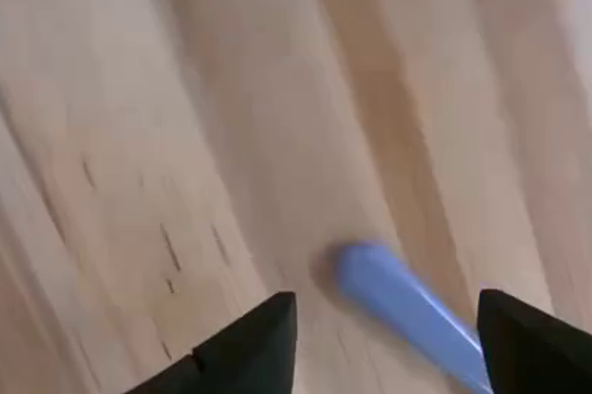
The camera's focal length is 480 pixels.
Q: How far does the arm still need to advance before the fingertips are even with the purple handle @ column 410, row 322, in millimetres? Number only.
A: 44
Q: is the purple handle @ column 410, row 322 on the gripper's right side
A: Yes
